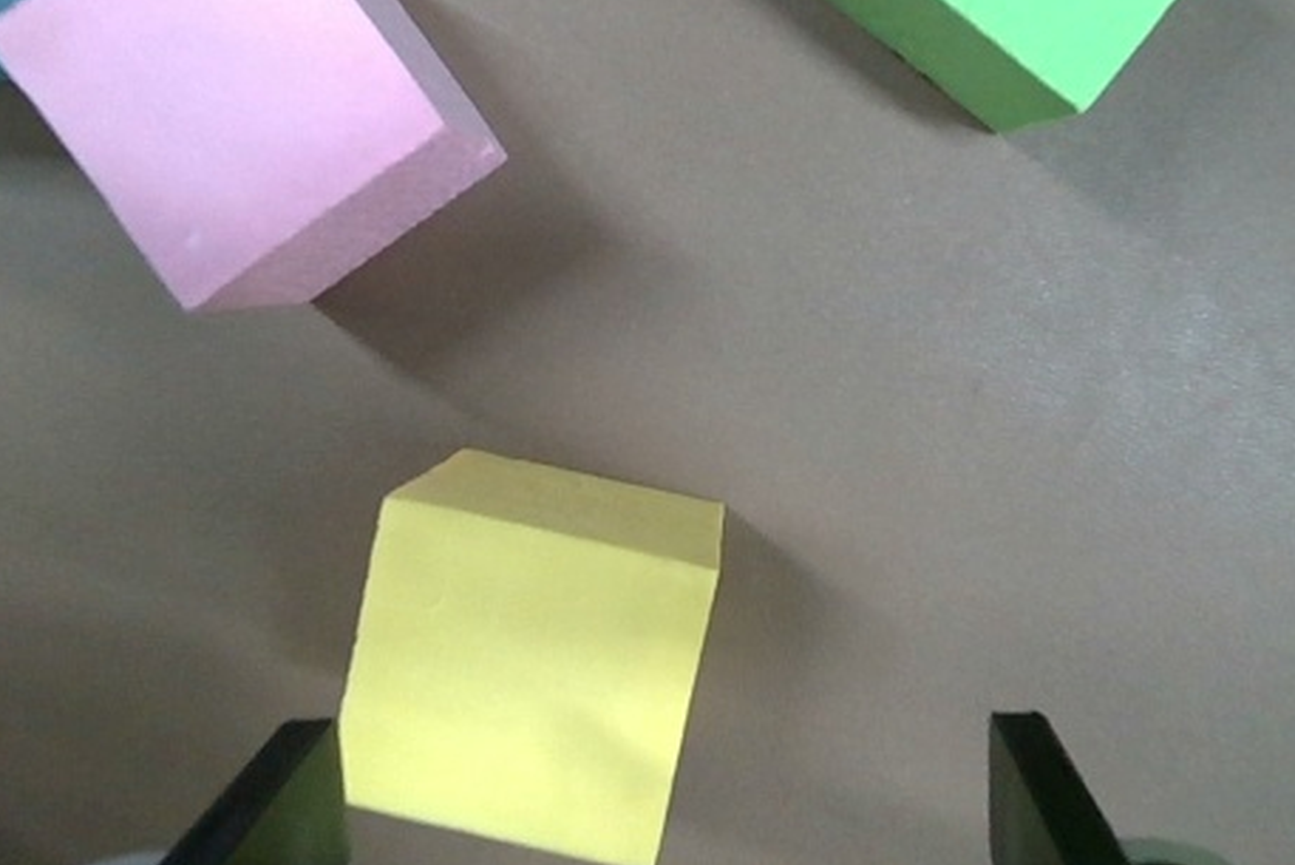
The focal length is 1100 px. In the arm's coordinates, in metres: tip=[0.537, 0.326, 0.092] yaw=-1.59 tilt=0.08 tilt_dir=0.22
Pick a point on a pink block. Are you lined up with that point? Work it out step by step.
Pink block: pixel (228, 66)
Spot straight below the gripper: (683, 649)
Error right in the picture ≈ -0.081 m
Error up in the picture ≈ 0.107 m
Picture right, in the arm's axes = (cos(yaw), sin(yaw)) = (cos(-1.59), sin(-1.59)) = (-0.019, -1.000)
Picture up, in the arm's axes = (-sin(yaw), cos(yaw)) = (1.000, -0.019)
Move = error right × picture right + error up × picture up = -0.081 × (-0.019, -1.000) + 0.107 × (1.000, -0.019) = (0.109, 0.079) m
Target = tip + move = (0.537, 0.326) + (0.109, 0.079) = (0.646, 0.405) m
Distance to move = √(0.109² + 0.079²) = 0.135 m
Lined up (within 0.02 m)? 0.135 ≥ 0.02, so no
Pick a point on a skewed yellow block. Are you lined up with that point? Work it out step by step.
Skewed yellow block: pixel (536, 605)
Spot straight below the gripper: (683, 649)
Error right in the picture ≈ -0.027 m
Error up in the picture ≈ 0.008 m
Picture right, in the arm's axes = (cos(yaw), sin(yaw)) = (cos(-1.59), sin(-1.59)) = (-0.019, -1.000)
Picture up, in the arm's axes = (-sin(yaw), cos(yaw)) = (1.000, -0.019)
Move = error right × picture right + error up × picture up = -0.027 × (-0.019, -1.000) + 0.008 × (1.000, -0.019) = (0.009, 0.027) m
Target = tip + move = (0.537, 0.326) + (0.009, 0.027) = (0.546, 0.353) m
Distance to move = √(0.009² + 0.027²) = 0.028 m
Lined up (within 0.02 m)? 0.028 ≥ 0.02, so no
